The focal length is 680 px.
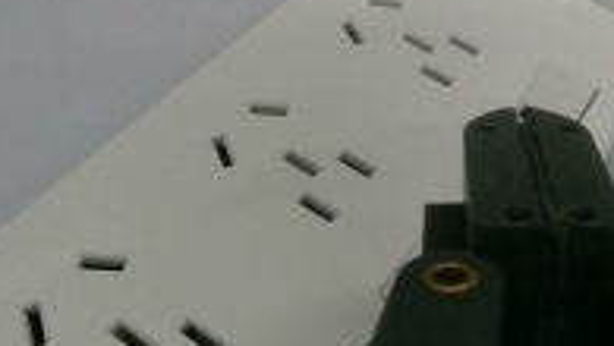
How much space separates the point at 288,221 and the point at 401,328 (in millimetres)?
68

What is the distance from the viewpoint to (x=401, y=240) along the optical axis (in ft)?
0.43

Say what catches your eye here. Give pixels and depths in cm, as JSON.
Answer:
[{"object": "white power strip", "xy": [303, 177], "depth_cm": 13.9}]

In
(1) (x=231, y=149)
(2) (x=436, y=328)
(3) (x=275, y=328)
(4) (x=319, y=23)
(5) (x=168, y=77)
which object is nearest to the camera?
(2) (x=436, y=328)

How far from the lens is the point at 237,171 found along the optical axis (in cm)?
14.0

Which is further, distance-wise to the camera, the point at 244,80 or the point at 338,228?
the point at 244,80

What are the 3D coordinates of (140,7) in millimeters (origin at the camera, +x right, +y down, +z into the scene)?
(-46, -47, 203)

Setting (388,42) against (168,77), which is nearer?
(388,42)

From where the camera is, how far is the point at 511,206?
0.08 m

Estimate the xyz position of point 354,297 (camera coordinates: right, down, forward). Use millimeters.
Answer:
(9, 22, 124)

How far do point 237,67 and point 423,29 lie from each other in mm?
45

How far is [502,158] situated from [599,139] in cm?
6.3

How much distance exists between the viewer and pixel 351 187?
0.451 ft

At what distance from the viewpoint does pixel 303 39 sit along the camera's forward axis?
0.16 meters

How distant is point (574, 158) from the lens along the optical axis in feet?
0.29

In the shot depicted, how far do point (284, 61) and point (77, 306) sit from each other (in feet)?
0.22

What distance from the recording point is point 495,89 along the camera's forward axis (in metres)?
0.15

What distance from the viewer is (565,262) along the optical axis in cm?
7.6
